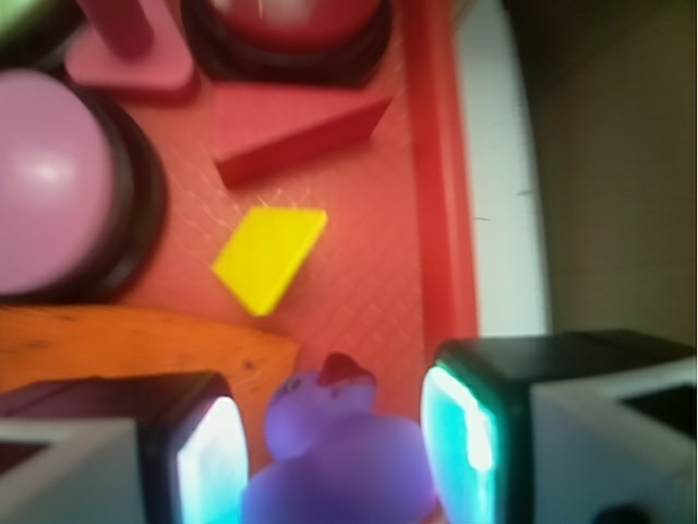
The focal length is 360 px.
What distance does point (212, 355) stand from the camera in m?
0.137

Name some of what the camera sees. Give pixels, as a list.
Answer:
- small purple toy (333, 453)
